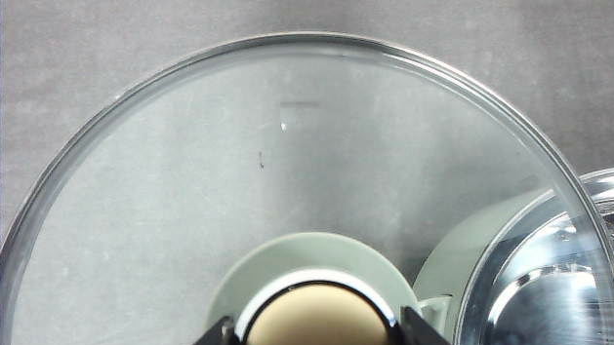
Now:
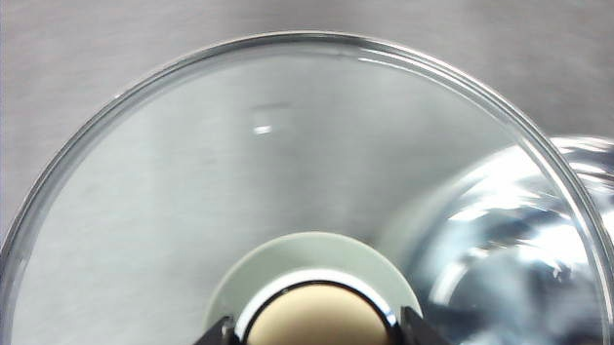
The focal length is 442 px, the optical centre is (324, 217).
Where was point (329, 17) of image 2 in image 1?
[389, 30]
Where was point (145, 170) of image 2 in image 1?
[202, 169]
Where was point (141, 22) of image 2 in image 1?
[205, 25]
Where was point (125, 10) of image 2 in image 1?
[190, 11]
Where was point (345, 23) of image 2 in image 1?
[405, 38]
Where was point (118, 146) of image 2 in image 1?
[176, 144]
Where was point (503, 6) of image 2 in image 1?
[563, 30]
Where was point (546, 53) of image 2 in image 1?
[603, 79]
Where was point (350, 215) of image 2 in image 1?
[400, 228]
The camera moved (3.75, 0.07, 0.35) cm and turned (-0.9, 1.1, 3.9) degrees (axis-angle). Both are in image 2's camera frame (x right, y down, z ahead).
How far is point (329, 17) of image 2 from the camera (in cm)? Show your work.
In image 1: (389, 30)
Lens distortion: small
Without the rotation = (389, 30) rotated by (0.9, -1.1, -3.9) degrees = (368, 18)
Disparity in x = 368 − 329 = 39 px
Pixels from centre = 368 − 324 = 44 px
Depth = (focal length × move right − pixels from centre × move ahead) / disparity = (442 × 3.75 − 44 × 0.35) / 39 = (1657.5 − 15.4) / 39 = 1642.1 / 39 = 42.1 cm
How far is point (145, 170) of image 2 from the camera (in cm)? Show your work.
In image 1: (202, 169)
Lens distortion: small
Without the rotation = (202, 169) rotated by (0.9, -1.1, -3.9) degrees = (189, 170)
Disparity in x = 189 − 145 = 44 px
Pixels from centre = 189 − 324 = -135 px
Depth = (focal length × move right − pixels from centre × move ahead) / disparity = (442 × 3.75 − (-135) × 0.35) / 44 = (1657.5 − (-47.25)) / 44 = 1704.75 / 44 = 38.7 cm
